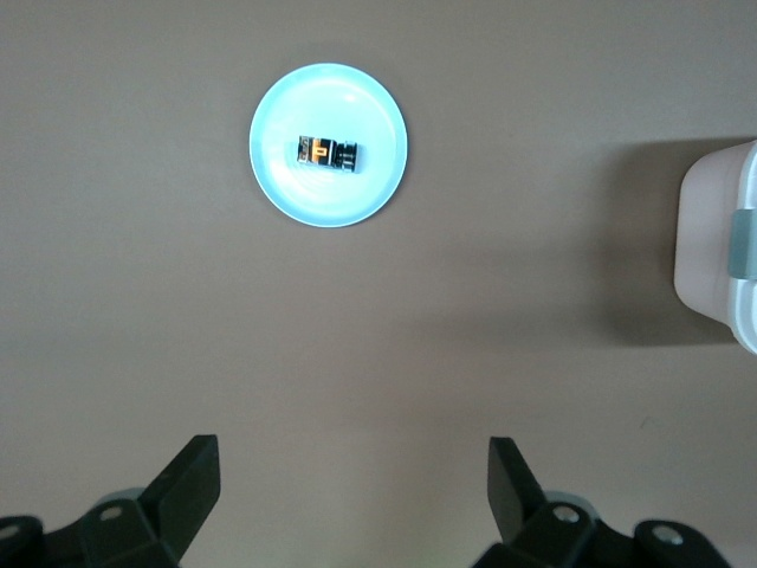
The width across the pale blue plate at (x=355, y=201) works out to 185 millimetres.
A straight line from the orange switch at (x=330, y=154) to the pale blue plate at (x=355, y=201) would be 66 millimetres long.
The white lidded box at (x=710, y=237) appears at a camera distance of 490 millimetres.
